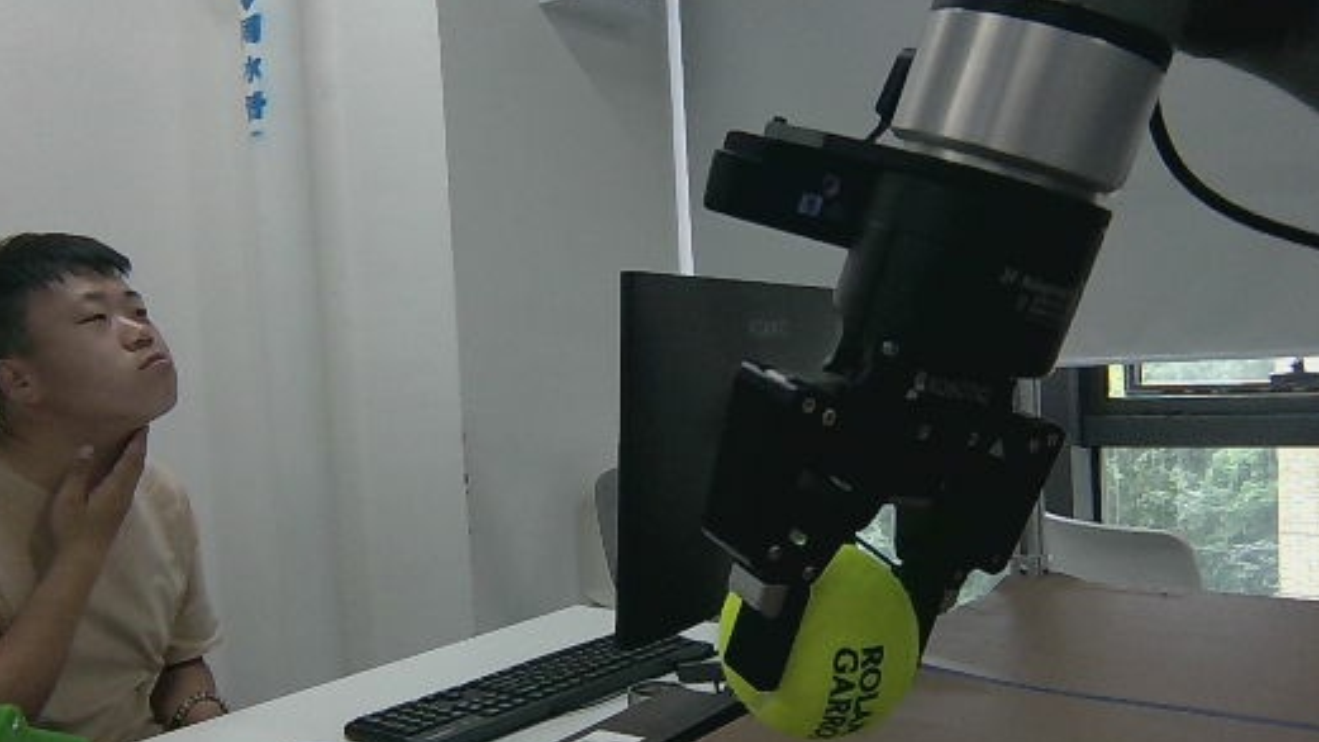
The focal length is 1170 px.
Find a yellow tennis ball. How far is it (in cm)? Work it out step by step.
Location: (854, 654)
Edges: (770, 726), (906, 590)
Apparent size = √((906 - 770)² + (726 - 590)²) = 192 px
True size ≈ 6.1 cm
Distance = focal length × true size / apparent size = 1170 × 6.1 / 192 = 37.2 cm
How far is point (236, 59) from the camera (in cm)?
260.2
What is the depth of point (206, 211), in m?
2.597
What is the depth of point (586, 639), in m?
1.565
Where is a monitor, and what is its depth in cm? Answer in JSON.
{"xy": [692, 330], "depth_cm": 103.6}
